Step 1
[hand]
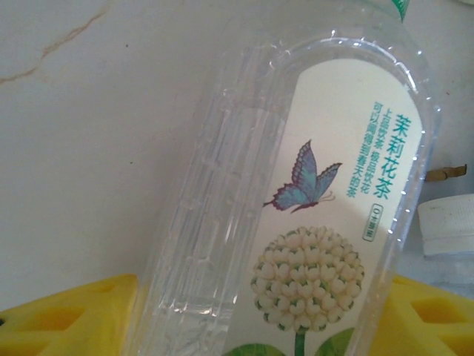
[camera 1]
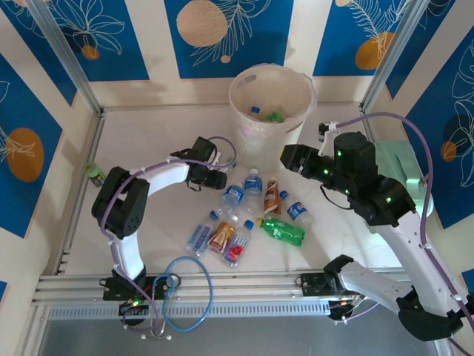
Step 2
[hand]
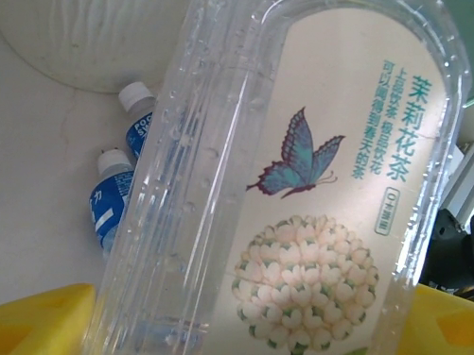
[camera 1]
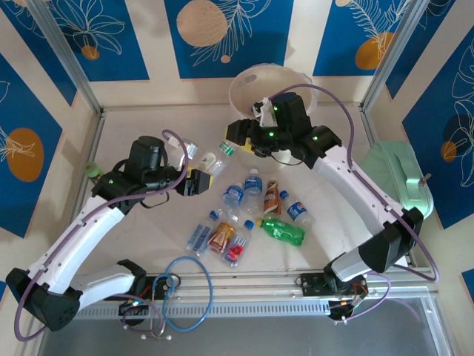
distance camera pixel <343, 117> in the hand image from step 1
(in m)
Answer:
0.057m
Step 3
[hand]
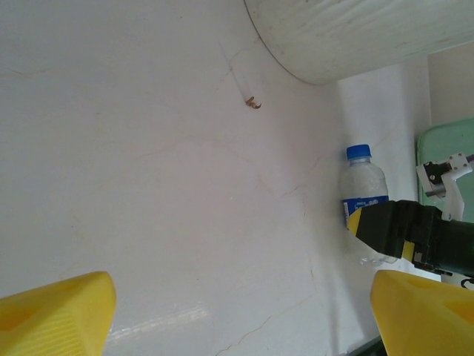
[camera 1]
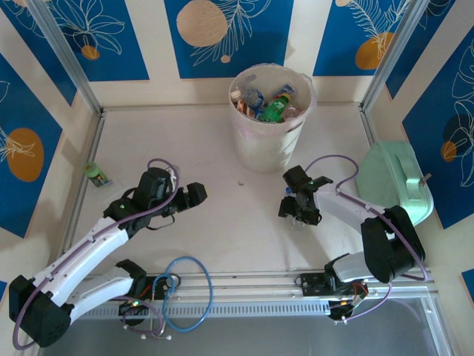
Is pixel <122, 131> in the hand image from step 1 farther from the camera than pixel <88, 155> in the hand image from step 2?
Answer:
no
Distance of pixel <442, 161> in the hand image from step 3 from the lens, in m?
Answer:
0.334m
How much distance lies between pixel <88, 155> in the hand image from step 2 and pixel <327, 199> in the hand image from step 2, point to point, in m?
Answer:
0.343m
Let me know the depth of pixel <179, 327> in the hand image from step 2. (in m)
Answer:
0.061m
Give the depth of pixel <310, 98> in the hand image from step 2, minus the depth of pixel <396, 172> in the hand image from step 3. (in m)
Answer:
-0.452m
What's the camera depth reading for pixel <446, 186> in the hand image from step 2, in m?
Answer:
0.617m
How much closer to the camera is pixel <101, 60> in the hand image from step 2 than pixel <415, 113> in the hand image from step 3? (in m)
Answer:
0.247m
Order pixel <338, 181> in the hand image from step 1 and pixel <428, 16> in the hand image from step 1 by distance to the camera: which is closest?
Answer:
pixel <338, 181> in the hand image from step 1
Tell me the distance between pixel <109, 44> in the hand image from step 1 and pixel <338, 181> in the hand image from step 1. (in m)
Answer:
0.093m
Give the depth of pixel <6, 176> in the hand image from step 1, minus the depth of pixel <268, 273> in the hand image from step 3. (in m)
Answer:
-0.214m
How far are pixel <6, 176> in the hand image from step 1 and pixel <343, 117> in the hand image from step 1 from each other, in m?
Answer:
0.111m
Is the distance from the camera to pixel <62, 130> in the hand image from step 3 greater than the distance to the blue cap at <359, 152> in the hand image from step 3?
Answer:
no
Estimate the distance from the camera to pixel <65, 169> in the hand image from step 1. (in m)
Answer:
0.103m
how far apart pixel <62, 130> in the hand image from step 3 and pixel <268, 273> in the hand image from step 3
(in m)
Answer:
0.235m
